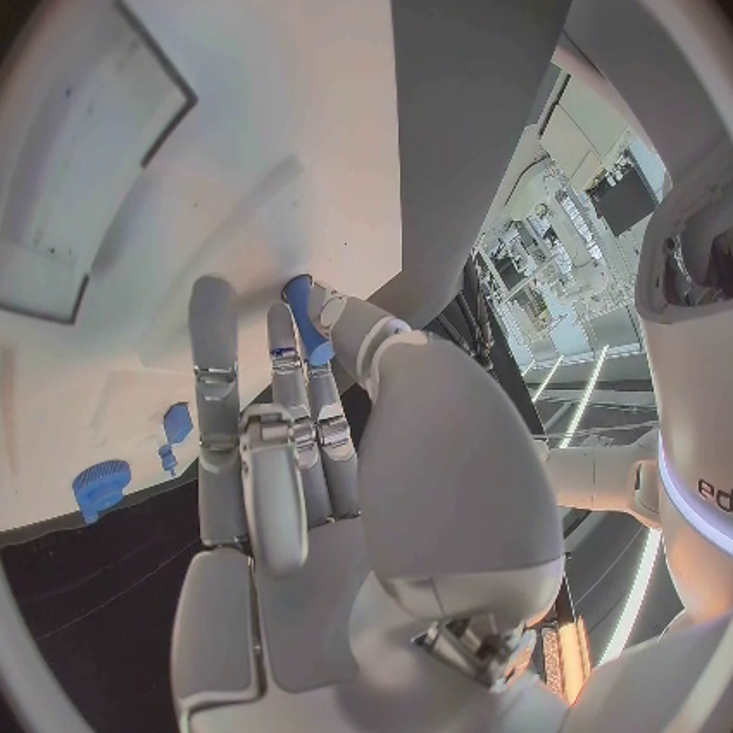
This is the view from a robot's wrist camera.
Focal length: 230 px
- Does pixel 175,326 sit beyond the 24 cm mark from the camera?
- nope
- Checking: how far is pixel 250,288 from my camera right now?
- 11.8 cm
- how far away is pixel 537,302 from the camera in this shot
- 307.6 cm
- Pixel 523,302 to pixel 451,125, how far?
- 397.9 cm
- How much distance lies between pixel 175,326 and pixel 207,275, point to point?
- 3.2 cm
- What's the depth of pixel 390,171 in this frame?
- 11.6 cm
